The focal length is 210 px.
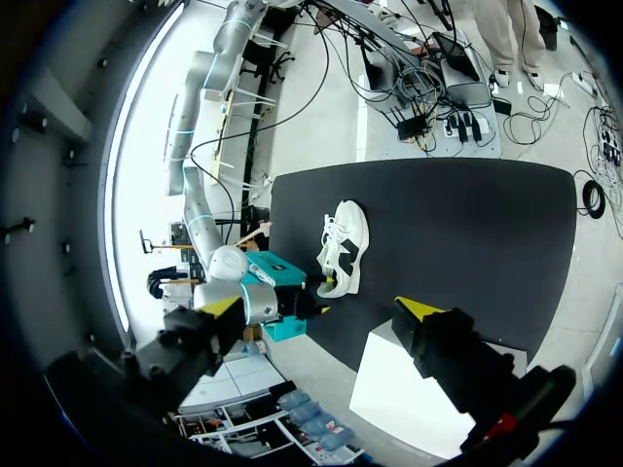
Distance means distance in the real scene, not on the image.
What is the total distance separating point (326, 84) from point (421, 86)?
1.288m

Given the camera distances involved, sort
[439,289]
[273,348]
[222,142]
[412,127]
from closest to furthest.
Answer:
1. [439,289]
2. [412,127]
3. [222,142]
4. [273,348]

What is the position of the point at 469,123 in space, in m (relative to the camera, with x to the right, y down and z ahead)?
(0.795, -0.547, 0.730)

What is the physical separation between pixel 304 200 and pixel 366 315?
1.642 feet

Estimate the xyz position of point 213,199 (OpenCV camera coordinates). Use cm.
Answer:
(-173.2, -49.0, 315.0)

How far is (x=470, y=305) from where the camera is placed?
0.335 m

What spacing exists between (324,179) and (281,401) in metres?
2.797

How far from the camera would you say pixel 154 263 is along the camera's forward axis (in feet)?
8.550

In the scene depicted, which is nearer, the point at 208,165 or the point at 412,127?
the point at 412,127

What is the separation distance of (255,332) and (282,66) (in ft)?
15.376

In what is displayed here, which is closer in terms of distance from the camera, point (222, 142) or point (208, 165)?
point (222, 142)

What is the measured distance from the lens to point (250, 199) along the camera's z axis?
136.26 inches

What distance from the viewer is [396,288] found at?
49.9 centimetres

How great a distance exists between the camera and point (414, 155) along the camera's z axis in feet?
3.633

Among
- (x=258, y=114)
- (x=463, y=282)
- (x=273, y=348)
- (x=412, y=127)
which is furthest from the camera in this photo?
(x=258, y=114)

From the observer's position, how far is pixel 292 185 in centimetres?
90.6

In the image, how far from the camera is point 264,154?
306.7 centimetres

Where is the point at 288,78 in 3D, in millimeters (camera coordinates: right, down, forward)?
(-423, -2330, 2531)

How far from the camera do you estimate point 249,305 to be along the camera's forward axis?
41.2 centimetres

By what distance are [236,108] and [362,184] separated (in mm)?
3634

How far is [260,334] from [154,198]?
2.935 meters

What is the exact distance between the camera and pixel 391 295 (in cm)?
51.0

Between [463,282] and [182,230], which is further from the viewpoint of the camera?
[182,230]
